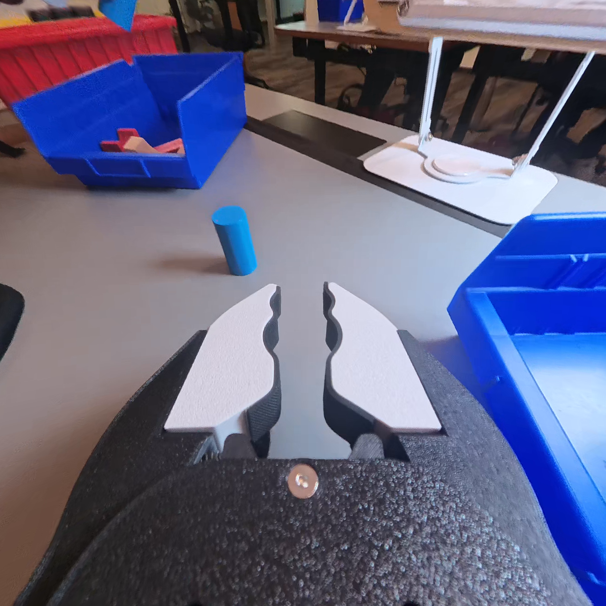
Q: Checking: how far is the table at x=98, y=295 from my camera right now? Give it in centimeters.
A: 25.1 cm
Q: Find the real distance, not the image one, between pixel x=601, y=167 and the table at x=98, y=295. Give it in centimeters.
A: 267.5 cm
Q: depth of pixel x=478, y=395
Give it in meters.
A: 0.180 m
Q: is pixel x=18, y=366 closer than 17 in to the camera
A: yes
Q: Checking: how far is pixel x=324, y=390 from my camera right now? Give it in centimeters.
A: 7.5 cm
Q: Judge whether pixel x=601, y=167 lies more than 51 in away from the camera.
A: yes
